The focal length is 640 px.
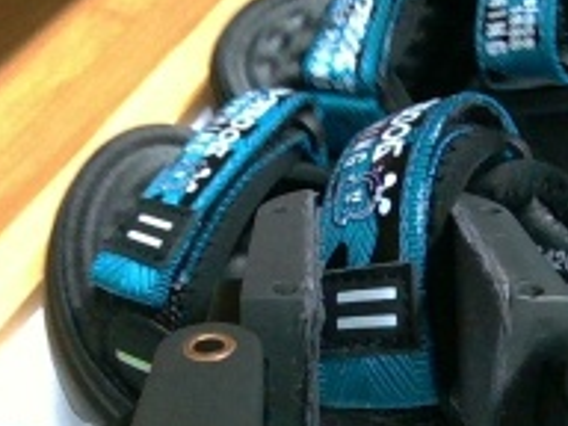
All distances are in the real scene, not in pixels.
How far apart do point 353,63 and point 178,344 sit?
0.361 ft

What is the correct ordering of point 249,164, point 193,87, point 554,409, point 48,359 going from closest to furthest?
point 554,409 < point 249,164 < point 48,359 < point 193,87

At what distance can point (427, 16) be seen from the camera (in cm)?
17.1

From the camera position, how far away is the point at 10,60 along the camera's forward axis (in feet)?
0.80

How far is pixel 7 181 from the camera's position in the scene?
21.2cm

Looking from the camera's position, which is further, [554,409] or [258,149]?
[258,149]

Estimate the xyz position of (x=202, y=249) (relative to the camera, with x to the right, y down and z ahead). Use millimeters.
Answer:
(-14, 7, 117)

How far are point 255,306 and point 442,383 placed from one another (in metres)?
0.03

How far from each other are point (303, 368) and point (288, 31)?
155 millimetres

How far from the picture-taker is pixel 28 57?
0.802ft

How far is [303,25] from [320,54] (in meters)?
0.05

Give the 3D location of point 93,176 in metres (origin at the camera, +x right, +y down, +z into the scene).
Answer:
(-0.050, -0.010, 0.172)

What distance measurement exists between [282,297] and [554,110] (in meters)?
0.09

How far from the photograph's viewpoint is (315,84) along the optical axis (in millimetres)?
168

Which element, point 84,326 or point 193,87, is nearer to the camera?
point 84,326

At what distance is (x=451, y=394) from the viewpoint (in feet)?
0.29

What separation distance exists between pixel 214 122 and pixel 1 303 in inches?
3.48

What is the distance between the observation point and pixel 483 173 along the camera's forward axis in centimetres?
10.3

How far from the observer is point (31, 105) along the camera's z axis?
0.23 meters

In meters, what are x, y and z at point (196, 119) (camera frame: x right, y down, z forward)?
(-0.030, -0.032, 0.225)

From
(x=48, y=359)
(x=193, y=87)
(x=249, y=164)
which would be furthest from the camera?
(x=193, y=87)

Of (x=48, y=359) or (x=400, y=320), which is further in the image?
(x=48, y=359)

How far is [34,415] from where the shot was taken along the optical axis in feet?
0.58
